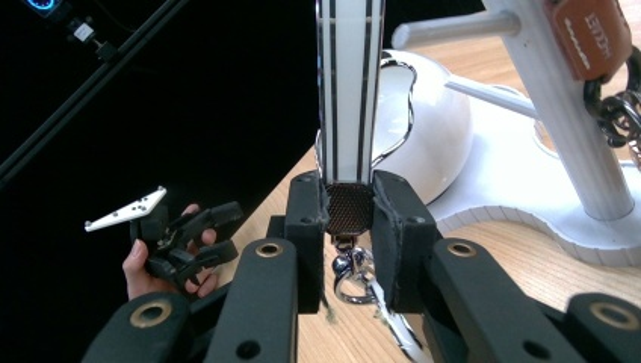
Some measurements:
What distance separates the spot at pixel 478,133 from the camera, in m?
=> 0.276 m
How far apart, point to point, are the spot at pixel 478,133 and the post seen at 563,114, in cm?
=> 14.4 cm
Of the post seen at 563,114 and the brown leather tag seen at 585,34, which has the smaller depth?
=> the brown leather tag
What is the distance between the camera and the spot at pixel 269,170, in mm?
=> 1112 mm
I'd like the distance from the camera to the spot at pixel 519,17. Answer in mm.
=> 116 mm
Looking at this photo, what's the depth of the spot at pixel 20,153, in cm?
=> 86.0 cm
